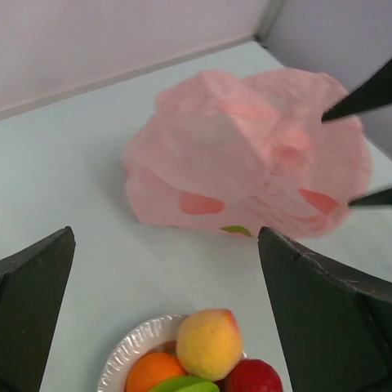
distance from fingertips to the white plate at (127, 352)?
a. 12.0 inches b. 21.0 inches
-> a.
